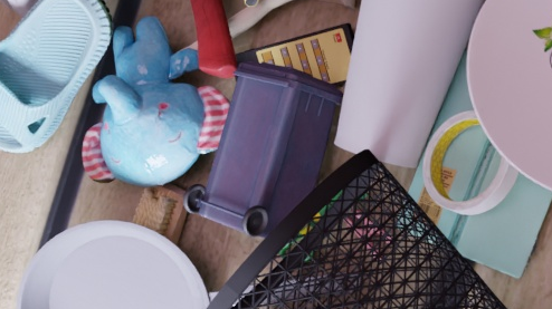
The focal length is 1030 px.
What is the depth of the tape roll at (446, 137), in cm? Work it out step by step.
Opposite edges: (436, 130), (494, 208)
Actual size across the line of sight: about 8.7 cm
Size in the image = sqrt((494 - 436)^2 + (208 - 130)^2) = 97 px
Depth = focal length * actual size / size in the image = 1030 * 8.7 / 97 = 92.4 cm
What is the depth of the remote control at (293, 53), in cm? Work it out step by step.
Opposite edges: (238, 53), (346, 79)
Actual size across the line of sight: about 11.3 cm
Size in the image = sqrt((346 - 238)^2 + (79 - 53)^2) = 111 px
Depth = focal length * actual size / size in the image = 1030 * 11.3 / 111 = 104.9 cm
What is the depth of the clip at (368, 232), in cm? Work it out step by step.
Opposite edges: (342, 228), (392, 228)
Actual size across the line of sight: about 4.8 cm
Size in the image = 392 - 342 = 50 px
Depth = focal length * actual size / size in the image = 1030 * 4.8 / 50 = 98.9 cm
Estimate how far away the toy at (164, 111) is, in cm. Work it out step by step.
Opposite edges: (153, 16), (153, 187)
Actual size across the line of sight: about 17.7 cm
Size in the image = 187 - 16 = 171 px
Depth = focal length * actual size / size in the image = 1030 * 17.7 / 171 = 106.6 cm
